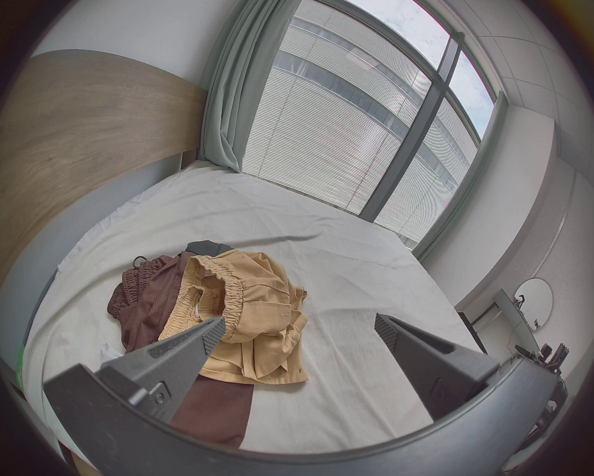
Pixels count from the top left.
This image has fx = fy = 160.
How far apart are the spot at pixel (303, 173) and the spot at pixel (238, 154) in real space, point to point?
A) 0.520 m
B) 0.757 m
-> A
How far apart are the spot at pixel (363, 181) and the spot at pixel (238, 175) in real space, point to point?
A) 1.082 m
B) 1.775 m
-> A
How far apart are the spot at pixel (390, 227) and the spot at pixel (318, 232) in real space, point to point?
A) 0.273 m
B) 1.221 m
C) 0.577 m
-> B
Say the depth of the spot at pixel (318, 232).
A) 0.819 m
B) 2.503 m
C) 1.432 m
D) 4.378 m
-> A
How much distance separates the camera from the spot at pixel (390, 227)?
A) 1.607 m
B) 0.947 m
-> A
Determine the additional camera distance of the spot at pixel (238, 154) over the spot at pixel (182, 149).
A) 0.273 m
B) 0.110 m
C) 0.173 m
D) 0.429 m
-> A
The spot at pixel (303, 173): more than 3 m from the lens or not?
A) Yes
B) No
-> B
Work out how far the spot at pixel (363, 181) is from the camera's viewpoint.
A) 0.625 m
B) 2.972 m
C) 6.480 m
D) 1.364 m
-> D
